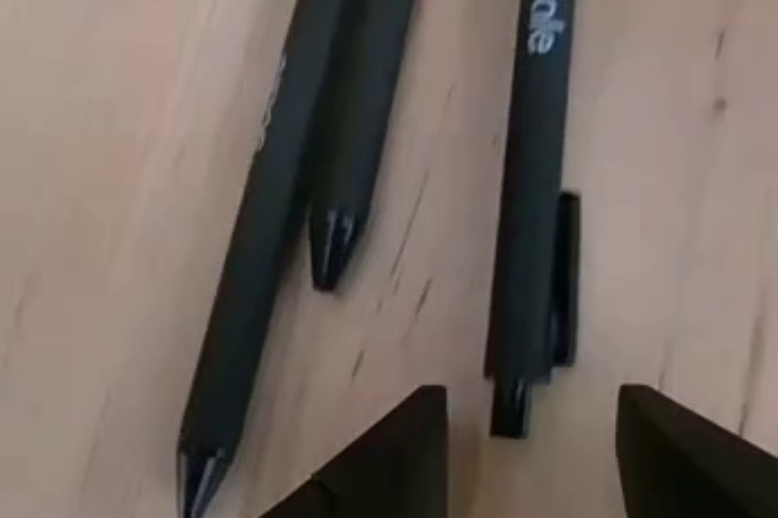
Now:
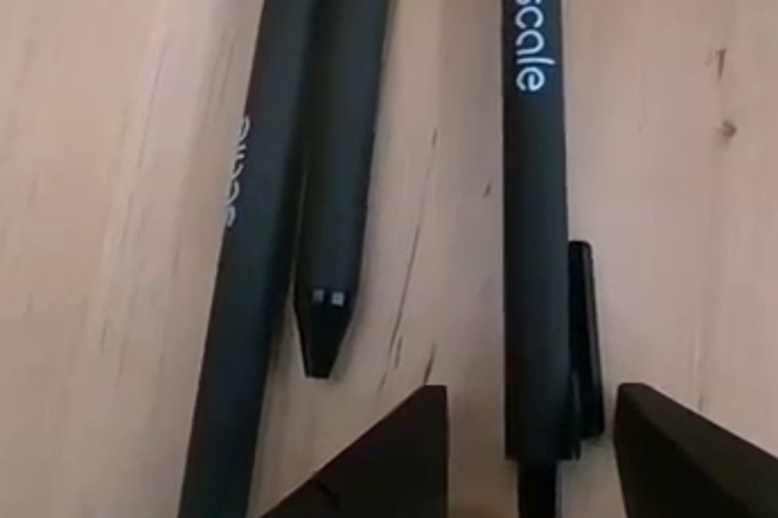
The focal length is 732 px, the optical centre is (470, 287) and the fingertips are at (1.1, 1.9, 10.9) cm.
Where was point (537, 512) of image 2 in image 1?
[507, 427]
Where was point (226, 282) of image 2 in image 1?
[251, 199]
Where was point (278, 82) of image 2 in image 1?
[317, 18]
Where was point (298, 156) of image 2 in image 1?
[327, 89]
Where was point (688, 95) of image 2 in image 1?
[688, 71]
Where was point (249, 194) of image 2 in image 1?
[279, 120]
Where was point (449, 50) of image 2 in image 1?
[474, 17]
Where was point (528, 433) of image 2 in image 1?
[506, 358]
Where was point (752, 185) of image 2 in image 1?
[736, 158]
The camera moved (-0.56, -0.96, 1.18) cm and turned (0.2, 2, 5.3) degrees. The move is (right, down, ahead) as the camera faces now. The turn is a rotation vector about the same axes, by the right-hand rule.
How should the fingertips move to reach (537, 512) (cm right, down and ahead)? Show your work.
Match in image 1: (507, 427)
Lens distortion: small
Corrected for the turn = (507, 427) rotated by (-0.2, -2, -5.3) degrees = (494, 427)
Parallax in y = 427 − 512 = -85 px
Pixels from centre = 427 − 287 = 140 px
Depth = (focal length × move down − pixels from centre × move ahead) ÷ parallax = (732 × (-0.96) − 140 × 1.18) ÷ (-85) = (-702.72 − 165.2) ÷ (-85) = -867.92 ÷ (-85) = 10.2 cm
Right of the camera = (x − centre x) × depth ÷ focal length = (537 − 470) × 10.2 ÷ 732 = 0.9 cm
Down from the camera = (y − centre y) × depth ÷ focal length = (512 − 287) × 10.2 ÷ 732 = 3.1 cm
Offset = (right, down, depth) − fingertips = (0.9, 3.1, 10.2) − (1.1, 1.9, 10.9) = (-0.2, 1.2, -0.7) cm
Between the fingers? yes
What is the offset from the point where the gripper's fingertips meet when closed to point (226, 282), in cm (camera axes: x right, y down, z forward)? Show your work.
Match in image 1: (251, 199)
Lens distortion: small
Corrected for the turn = (251, 199) rotated by (-0.2, -2, -5.3) degrees = (216, 223)
Parallax in y = 223 − 282 = -59 px
Pixels from centre = 223 − 287 = -64 px
Depth = (focal length × move down − pixels from centre × move ahead) ÷ parallax = (732 × (-0.96) − (-64) × 1.18) ÷ (-59) = (-702.72 − (-75.52)) ÷ (-59) = -627.2 ÷ (-59) = 10.6 cm
Right of the camera = (x − centre x) × depth ÷ focal length = (226 − 470) × 10.6 ÷ 732 = -3.5 cm
Down from the camera = (y − centre y) × depth ÷ focal length = (282 − 287) × 10.6 ÷ 732 = -0.1 cm
Offset = (right, down, depth) − fingertips = (-3.5, -0.1, 10.6) − (1.1, 1.9, 10.9) = (-4.6, -2.0, -0.3) cm
Between the fingers? no
